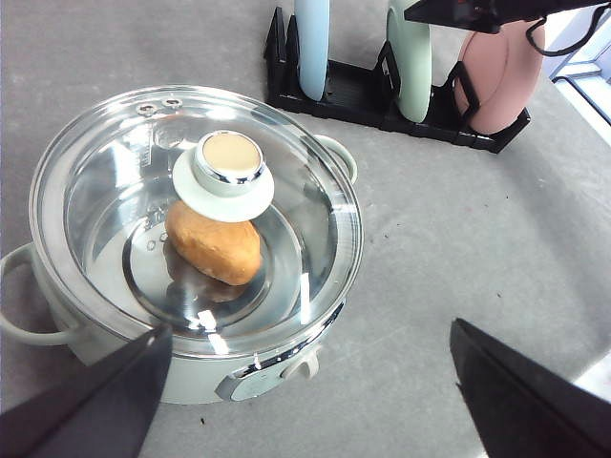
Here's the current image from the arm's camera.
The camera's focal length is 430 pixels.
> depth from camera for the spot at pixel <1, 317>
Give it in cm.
26.0
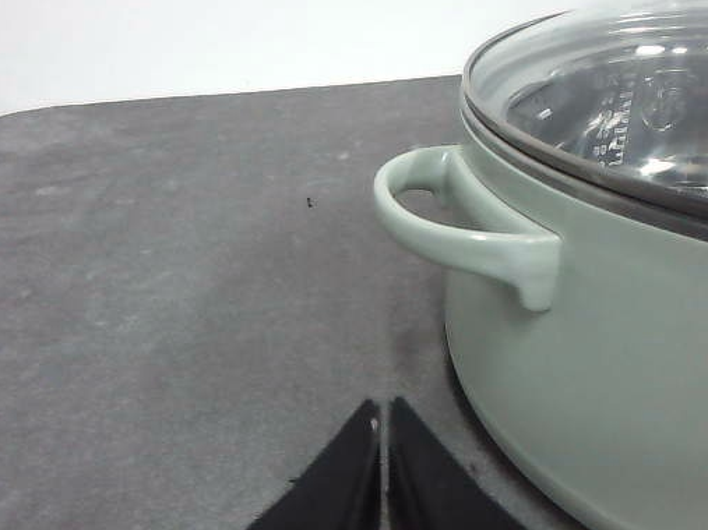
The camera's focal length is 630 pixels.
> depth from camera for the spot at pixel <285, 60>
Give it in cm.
70.0
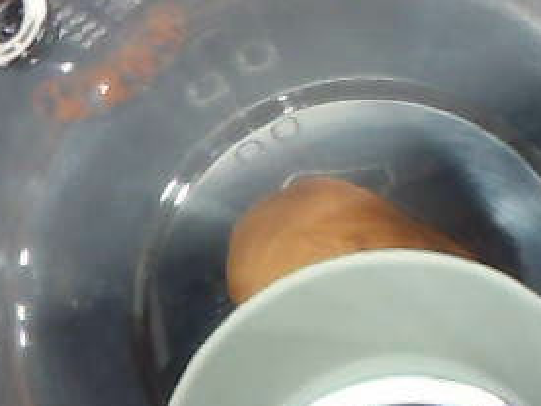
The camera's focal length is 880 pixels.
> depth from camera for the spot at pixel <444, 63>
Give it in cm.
24.0
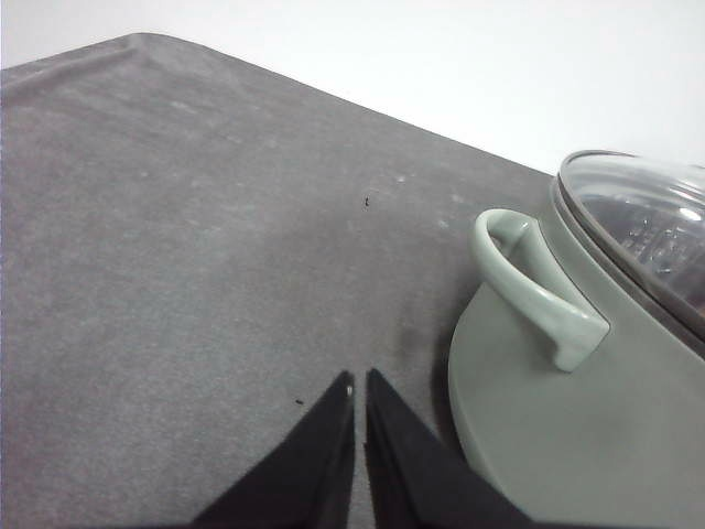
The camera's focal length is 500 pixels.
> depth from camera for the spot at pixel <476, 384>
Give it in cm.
24.1
